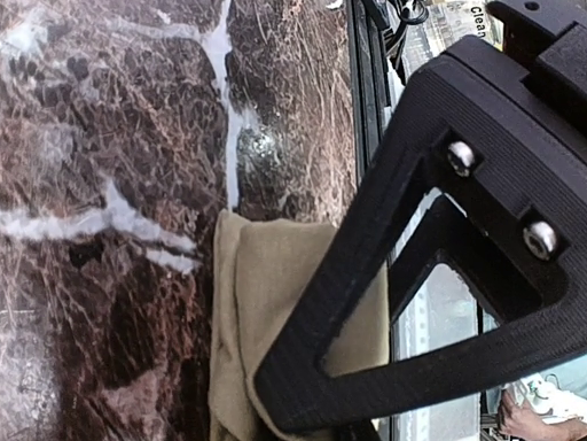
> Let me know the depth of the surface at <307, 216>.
roughly 153 mm
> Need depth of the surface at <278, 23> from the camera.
roughly 157 mm
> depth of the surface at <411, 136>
roughly 70 mm
